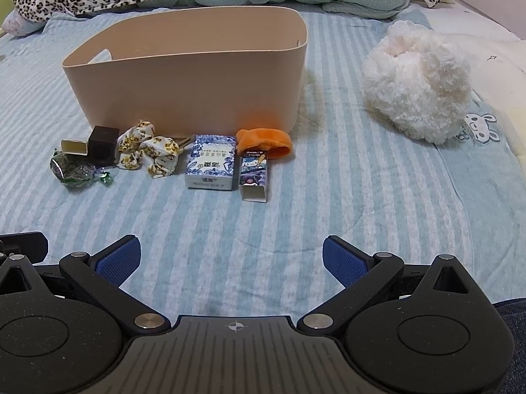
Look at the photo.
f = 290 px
### Using clock directions with 12 straight ahead, is the white fluffy toy nearer 3 o'clock or 9 o'clock for someone in front of the camera facing it?
9 o'clock

### Would nudging the camera leftward bring the white fluffy toy closer to the middle of the view?
No

### Standing equally far from each, which of the white fluffy toy or the box at column 210, row 168 would call for the longer focal length to fill the shot?
The box

### Which would take more wrapping paper to cover completely, the box at column 210, row 168 or the white fluffy toy?
The white fluffy toy

